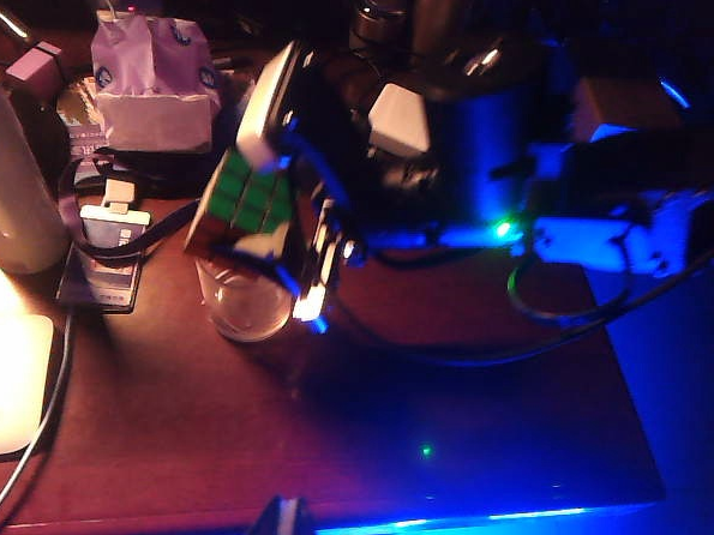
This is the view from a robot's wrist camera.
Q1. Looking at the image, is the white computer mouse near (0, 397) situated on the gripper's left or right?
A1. Left

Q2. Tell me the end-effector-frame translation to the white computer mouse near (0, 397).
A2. Left by 24.6 cm, down by 18.9 cm and forward by 25.0 cm

